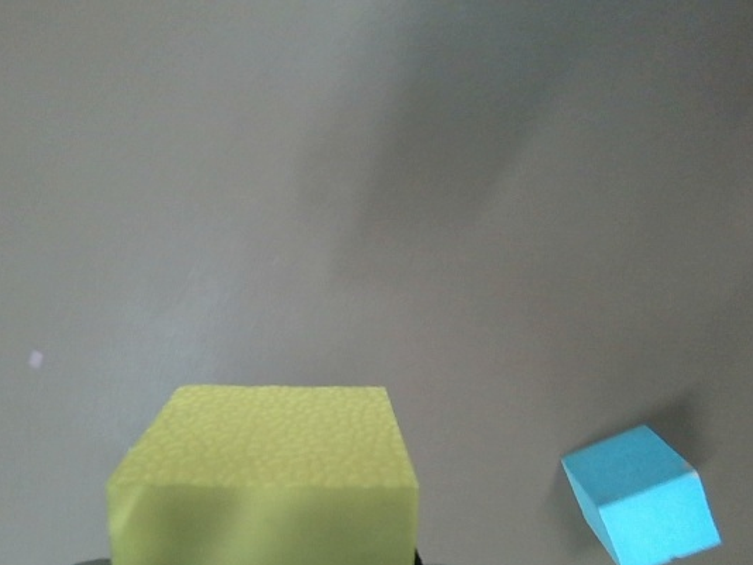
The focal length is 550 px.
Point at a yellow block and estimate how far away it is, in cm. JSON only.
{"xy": [261, 506], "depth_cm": 10.3}
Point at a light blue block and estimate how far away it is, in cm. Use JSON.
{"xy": [640, 496], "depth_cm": 33.0}
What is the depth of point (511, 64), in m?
0.302
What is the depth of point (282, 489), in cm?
10.2
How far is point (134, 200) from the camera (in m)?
0.333
